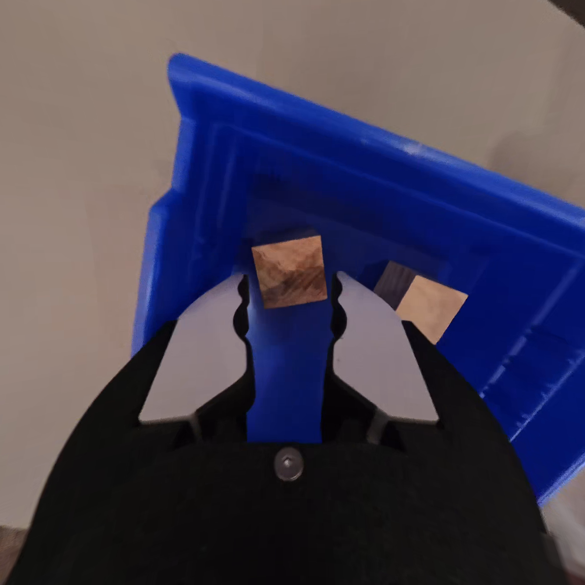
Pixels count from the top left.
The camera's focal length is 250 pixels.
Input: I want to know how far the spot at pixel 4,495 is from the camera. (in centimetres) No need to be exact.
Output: Roughly 25 cm.
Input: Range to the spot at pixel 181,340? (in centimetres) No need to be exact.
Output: Roughly 8 cm.
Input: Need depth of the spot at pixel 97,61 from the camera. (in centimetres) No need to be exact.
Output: Roughly 13 cm.
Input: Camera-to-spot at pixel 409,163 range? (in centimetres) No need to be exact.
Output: Roughly 7 cm.
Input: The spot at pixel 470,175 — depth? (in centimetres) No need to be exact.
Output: Roughly 7 cm.
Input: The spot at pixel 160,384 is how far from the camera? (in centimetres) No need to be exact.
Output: Roughly 7 cm.
